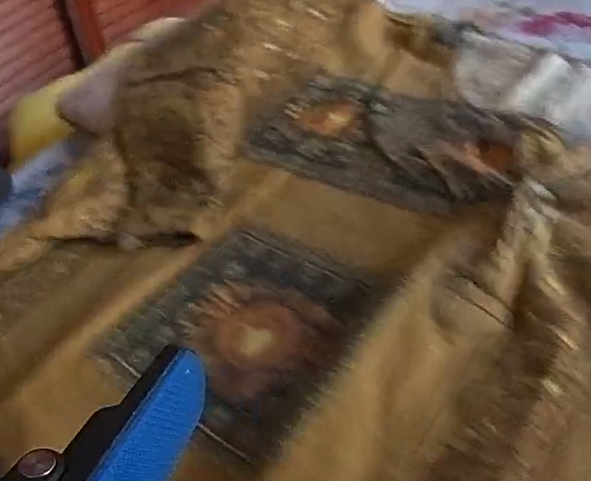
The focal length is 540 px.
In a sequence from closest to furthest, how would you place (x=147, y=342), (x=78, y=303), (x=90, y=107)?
(x=147, y=342) < (x=78, y=303) < (x=90, y=107)

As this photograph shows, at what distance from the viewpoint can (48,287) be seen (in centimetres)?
25.3

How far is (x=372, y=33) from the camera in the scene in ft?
1.14

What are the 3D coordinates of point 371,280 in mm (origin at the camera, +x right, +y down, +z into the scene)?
(29, 16, 206)

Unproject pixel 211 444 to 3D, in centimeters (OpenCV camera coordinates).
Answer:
(-3.1, 6.8, 17.3)

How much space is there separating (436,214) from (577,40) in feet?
3.03

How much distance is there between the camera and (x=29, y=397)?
0.630ft

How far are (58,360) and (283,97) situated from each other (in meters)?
0.19

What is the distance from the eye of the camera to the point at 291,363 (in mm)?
190

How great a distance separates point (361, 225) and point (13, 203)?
0.25 metres

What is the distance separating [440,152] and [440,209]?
0.04m

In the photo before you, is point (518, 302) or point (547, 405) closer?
point (547, 405)

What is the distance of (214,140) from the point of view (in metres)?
0.29

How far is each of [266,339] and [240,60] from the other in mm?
198

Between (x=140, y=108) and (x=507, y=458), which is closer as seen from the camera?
(x=507, y=458)

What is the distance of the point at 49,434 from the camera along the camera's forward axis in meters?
0.18

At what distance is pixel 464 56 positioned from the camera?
0.32 meters

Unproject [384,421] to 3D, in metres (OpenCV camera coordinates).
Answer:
(0.026, 0.057, 0.162)

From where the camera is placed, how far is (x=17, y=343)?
0.748 feet

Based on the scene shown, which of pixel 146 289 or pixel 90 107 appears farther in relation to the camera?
pixel 90 107

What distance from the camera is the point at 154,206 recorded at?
27.4cm

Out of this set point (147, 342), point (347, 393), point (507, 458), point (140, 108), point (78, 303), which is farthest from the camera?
point (140, 108)

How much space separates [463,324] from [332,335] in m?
0.05
